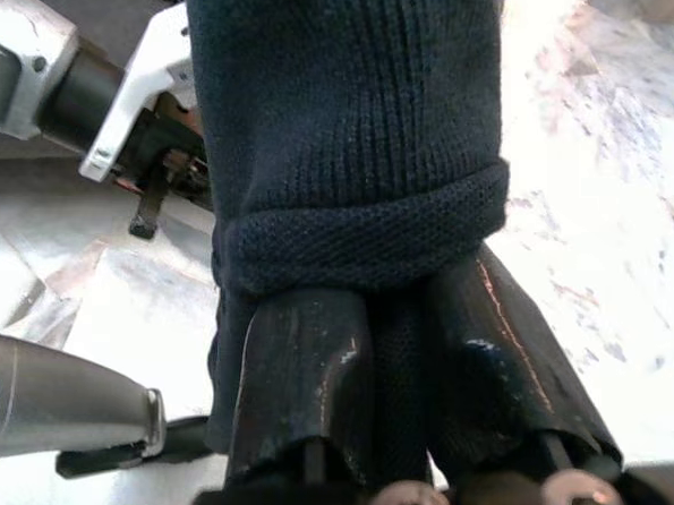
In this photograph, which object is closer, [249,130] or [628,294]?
[249,130]

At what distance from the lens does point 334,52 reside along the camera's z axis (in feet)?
0.203

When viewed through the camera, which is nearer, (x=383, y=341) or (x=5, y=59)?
(x=383, y=341)

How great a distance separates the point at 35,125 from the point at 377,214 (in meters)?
0.224

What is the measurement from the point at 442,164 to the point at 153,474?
84.0 cm

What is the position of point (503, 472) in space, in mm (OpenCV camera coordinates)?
(28, 37, 78)

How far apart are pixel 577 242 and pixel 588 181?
18.9 cm

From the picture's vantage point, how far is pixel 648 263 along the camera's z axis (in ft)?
3.421

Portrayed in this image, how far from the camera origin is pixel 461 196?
66mm

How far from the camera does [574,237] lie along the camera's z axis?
1.055 m

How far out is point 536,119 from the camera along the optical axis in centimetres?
121.0

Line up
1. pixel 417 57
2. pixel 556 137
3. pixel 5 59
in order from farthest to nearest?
1. pixel 556 137
2. pixel 5 59
3. pixel 417 57

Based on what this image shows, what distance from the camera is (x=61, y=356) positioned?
1.306ft

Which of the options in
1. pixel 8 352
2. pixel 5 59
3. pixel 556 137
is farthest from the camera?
pixel 556 137

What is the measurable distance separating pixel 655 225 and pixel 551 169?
271mm

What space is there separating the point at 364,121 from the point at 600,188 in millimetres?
1252

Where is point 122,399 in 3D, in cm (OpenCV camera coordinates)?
(-22.0, 15.1, 46.5)

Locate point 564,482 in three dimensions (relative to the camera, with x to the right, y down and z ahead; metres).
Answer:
(0.035, 0.035, 0.071)

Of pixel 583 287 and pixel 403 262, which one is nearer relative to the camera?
pixel 403 262

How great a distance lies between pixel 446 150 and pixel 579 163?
125.8cm

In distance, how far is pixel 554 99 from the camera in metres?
1.252

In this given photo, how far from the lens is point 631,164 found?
3.843 feet

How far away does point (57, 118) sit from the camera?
0.704 feet
